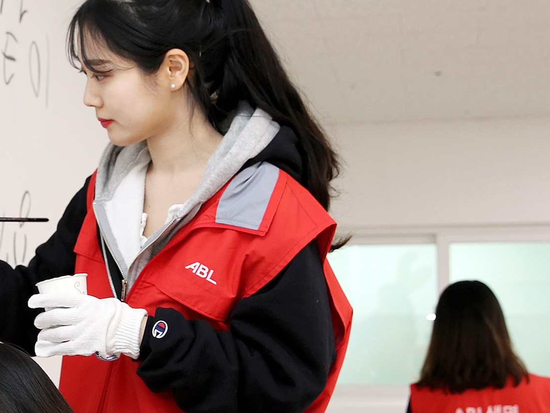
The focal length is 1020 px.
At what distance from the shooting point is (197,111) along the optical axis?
1.53 meters

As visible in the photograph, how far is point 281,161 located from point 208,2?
0.26 meters

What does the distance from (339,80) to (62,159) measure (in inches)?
119

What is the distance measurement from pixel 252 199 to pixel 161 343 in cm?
26

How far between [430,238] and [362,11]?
2.53 meters

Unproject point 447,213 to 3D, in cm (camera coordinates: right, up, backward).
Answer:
(99, -4, -627)

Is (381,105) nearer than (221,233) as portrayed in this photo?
No

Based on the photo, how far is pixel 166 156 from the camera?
5.03 ft

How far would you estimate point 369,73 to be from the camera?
513 cm

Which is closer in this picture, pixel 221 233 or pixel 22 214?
pixel 221 233

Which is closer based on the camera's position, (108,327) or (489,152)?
(108,327)

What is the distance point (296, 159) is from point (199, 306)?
0.27 metres

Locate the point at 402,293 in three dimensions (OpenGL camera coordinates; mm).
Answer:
(756, -528, -6394)

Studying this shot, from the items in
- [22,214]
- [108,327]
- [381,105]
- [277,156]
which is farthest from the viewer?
[381,105]

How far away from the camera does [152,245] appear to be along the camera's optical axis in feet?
4.59

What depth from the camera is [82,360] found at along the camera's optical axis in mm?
1487

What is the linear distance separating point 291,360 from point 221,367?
0.35 feet

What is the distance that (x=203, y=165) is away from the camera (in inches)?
60.1

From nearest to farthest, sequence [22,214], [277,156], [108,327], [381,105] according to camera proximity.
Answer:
[108,327] < [277,156] < [22,214] < [381,105]

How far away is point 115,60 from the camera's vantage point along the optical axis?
4.66 feet

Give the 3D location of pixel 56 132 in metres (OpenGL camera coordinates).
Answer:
(-0.51, 0.17, -2.33)

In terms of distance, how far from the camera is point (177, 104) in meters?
1.50

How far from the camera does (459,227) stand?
633cm
